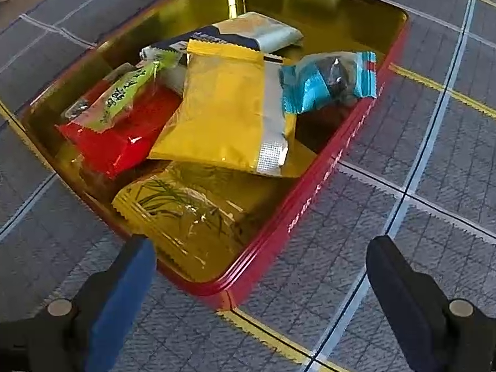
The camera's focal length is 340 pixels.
The true width of the blue wrapper is 2.9 centimetres.
The estimated depth of the red packet at 122,139 from the camera is 17.1 centimetres.
The z-distance from the camera to the blue wrapper is 17.9 centimetres.
The distance between the lens and the yellow packet at 227,117 is 16.0 centimetres.
